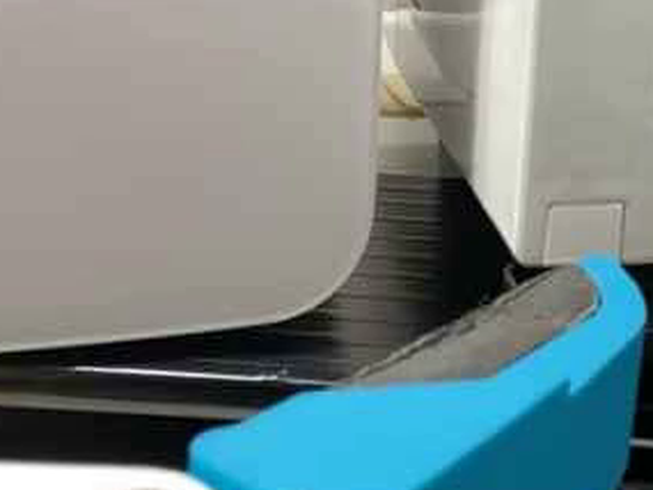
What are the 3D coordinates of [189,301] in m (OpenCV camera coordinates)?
(-0.037, 0.015, 0.290)

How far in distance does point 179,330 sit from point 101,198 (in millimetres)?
44

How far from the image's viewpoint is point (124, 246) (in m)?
0.281

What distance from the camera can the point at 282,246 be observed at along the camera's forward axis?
28.4 centimetres

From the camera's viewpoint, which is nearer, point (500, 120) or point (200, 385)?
point (500, 120)

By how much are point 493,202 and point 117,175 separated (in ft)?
0.315

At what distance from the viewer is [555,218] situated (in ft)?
0.788

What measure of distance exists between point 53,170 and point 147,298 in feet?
0.142

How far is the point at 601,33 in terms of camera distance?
22.2 centimetres

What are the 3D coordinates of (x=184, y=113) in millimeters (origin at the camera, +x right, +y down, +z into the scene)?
(-35, -33, 265)

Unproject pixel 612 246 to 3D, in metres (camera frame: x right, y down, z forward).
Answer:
(0.068, 0.001, 0.243)

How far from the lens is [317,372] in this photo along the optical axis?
0.292 m

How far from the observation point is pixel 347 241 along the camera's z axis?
28.5 cm

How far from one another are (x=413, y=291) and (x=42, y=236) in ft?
0.377

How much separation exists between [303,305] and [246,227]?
2.9 centimetres

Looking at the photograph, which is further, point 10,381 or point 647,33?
point 10,381

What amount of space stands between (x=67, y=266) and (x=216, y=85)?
0.207 feet

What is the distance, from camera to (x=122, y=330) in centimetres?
29.2

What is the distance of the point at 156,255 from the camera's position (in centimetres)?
28.3

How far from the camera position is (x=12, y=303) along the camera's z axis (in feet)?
0.939

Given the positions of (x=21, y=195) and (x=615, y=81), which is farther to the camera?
(x=21, y=195)
